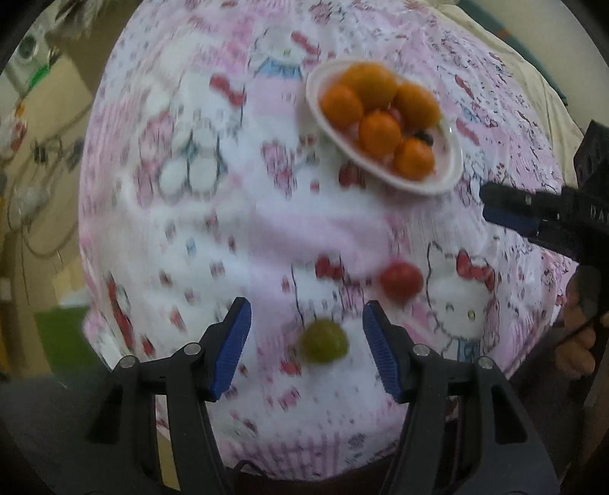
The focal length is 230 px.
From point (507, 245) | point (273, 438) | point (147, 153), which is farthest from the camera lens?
point (507, 245)

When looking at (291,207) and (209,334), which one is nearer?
(209,334)

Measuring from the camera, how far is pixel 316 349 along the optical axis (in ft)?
0.45

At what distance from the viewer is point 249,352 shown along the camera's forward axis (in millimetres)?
138

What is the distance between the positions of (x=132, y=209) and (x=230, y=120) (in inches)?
4.07

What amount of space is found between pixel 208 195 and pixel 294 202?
6.4 cm

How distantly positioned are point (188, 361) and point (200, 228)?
0.10m

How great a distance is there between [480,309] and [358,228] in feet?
0.49

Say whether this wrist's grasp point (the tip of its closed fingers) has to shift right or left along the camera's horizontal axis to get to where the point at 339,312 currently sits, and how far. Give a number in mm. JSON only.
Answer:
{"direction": "right", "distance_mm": 25}

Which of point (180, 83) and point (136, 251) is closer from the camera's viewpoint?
point (136, 251)

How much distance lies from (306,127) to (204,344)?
0.19 metres

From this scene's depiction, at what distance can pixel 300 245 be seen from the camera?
0.557ft

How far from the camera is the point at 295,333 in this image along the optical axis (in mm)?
152

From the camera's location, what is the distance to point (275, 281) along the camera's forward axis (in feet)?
0.52

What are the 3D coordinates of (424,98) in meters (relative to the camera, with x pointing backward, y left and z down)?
(-0.199, -0.132, -0.162)

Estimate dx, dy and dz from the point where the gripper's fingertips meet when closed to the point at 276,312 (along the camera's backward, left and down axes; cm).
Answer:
(-2.1, 2.0, 1.0)

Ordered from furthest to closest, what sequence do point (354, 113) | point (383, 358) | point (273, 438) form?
point (354, 113), point (273, 438), point (383, 358)

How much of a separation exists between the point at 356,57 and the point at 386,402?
0.39 m

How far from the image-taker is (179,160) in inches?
5.72

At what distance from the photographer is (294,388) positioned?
5.44 inches

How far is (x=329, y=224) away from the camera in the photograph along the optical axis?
0.18 meters

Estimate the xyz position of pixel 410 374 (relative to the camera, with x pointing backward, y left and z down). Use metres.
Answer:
(-0.065, -0.035, 0.044)

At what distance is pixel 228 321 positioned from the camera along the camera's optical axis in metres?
0.09

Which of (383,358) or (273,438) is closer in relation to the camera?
(383,358)

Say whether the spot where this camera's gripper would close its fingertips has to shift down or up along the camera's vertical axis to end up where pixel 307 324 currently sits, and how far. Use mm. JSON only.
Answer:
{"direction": "down", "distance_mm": 21}

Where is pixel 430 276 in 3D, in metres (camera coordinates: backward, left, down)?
(-0.198, -0.117, 0.030)

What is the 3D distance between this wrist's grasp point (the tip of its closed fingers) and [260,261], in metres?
0.05
